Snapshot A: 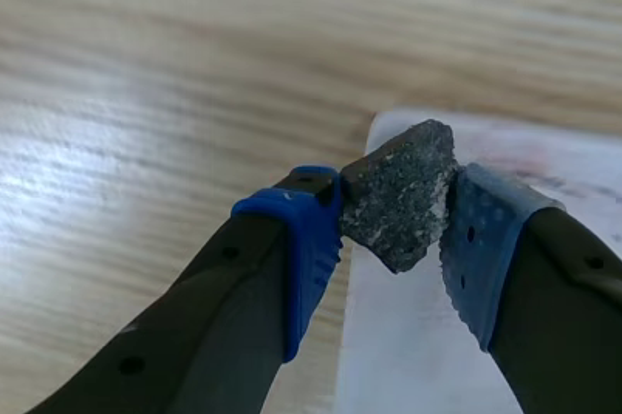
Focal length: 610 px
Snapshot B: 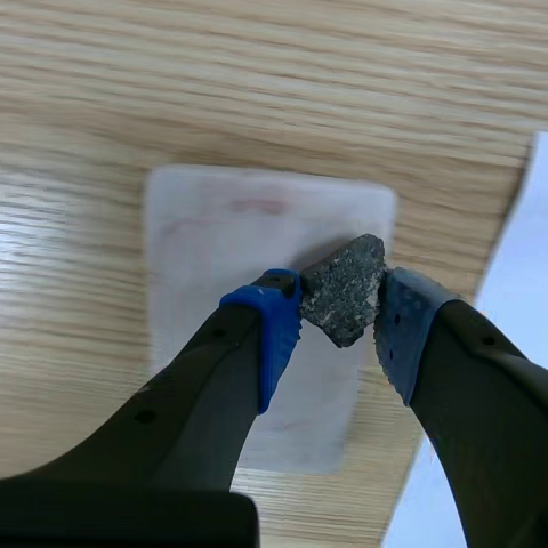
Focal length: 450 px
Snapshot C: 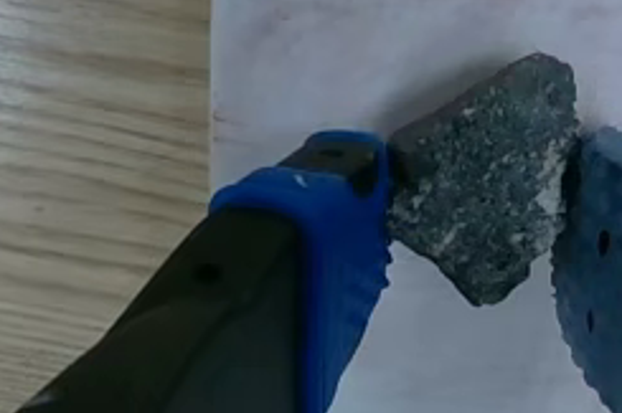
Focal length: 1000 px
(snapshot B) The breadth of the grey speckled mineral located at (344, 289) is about 1 inch.
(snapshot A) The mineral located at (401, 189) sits 5 inches from the camera.
